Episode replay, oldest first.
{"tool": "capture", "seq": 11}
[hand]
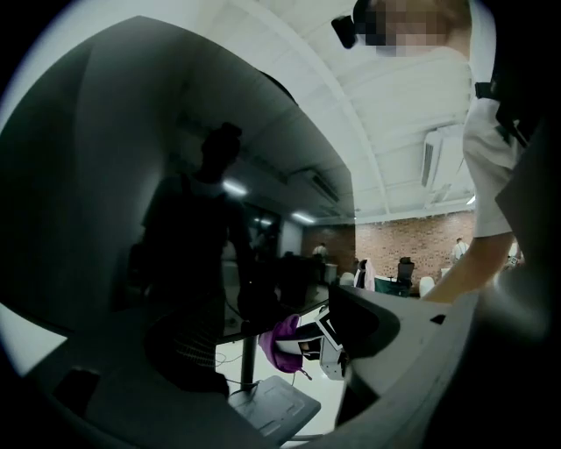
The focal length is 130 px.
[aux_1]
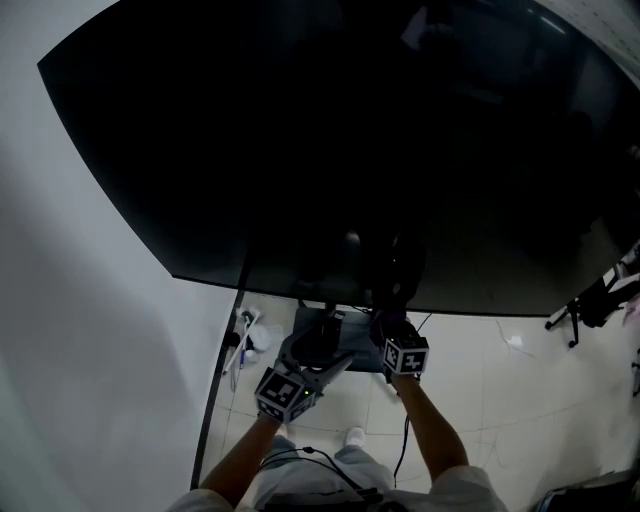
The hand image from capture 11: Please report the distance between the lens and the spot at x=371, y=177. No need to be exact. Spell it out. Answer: Two hundred fifty-five centimetres.
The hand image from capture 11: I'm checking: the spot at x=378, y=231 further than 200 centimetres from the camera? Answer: Yep.
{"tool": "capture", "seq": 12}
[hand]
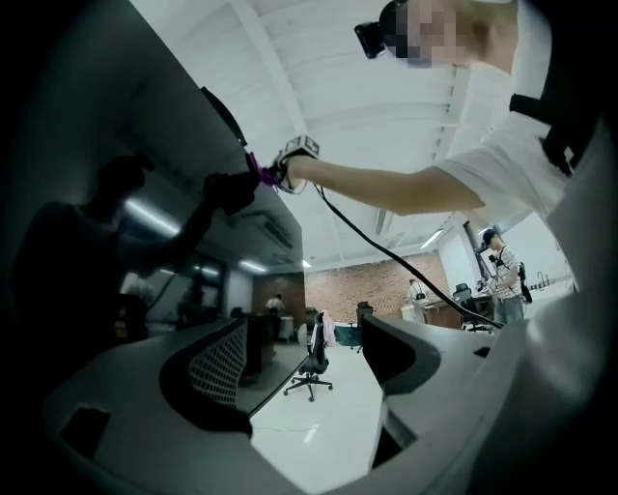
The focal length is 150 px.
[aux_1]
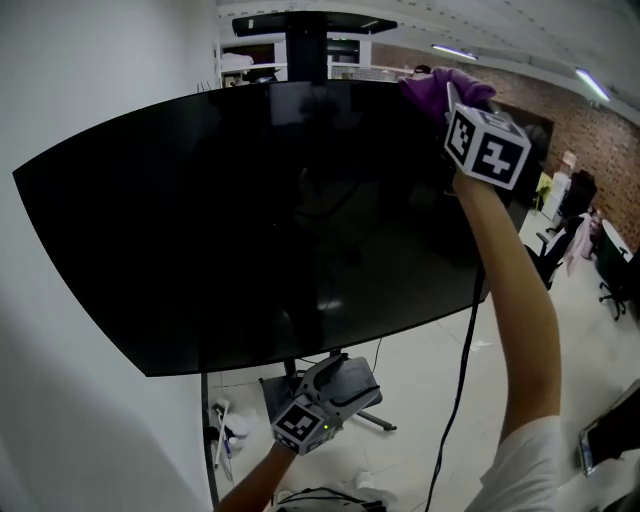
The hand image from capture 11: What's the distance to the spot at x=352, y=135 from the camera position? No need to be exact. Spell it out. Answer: One hundred sixty-eight centimetres.
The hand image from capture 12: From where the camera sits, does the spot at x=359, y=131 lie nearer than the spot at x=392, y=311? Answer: Yep.
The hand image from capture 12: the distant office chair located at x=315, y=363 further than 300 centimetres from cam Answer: Nope.
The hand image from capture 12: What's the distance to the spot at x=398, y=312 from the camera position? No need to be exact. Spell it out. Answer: Four hundred thirty centimetres.
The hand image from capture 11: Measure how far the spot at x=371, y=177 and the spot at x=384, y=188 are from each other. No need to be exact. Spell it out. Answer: Sixty-seven centimetres.
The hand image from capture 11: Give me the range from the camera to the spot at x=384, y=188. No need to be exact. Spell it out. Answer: Two hundred eighty centimetres.
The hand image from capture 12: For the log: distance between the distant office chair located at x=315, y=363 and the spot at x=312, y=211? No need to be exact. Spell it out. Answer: Two hundred fifty-one centimetres.
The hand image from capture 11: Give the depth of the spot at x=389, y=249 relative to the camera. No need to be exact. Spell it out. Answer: Three hundred eighty-three centimetres.
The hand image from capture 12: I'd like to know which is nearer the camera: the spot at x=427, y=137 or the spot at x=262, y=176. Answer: The spot at x=262, y=176.
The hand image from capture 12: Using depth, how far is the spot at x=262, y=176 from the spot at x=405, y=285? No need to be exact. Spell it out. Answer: Five hundred fifty-eight centimetres.
